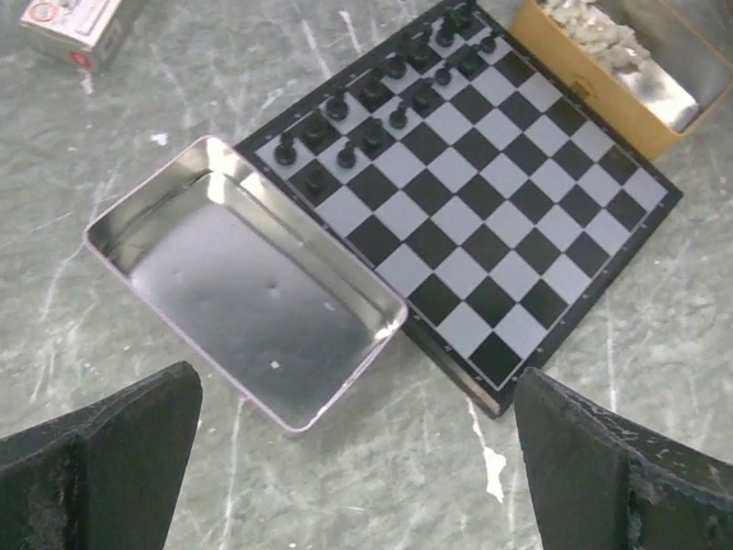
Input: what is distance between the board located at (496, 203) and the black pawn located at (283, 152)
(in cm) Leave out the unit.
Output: 17.6
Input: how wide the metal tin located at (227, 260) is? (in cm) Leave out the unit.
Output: 12.2
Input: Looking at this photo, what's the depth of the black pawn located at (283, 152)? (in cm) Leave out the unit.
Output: 42.1
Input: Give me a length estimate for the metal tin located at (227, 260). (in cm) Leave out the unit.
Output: 20.1
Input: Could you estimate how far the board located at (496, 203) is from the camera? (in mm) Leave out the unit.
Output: 451
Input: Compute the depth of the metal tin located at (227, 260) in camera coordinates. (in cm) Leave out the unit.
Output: 40.4
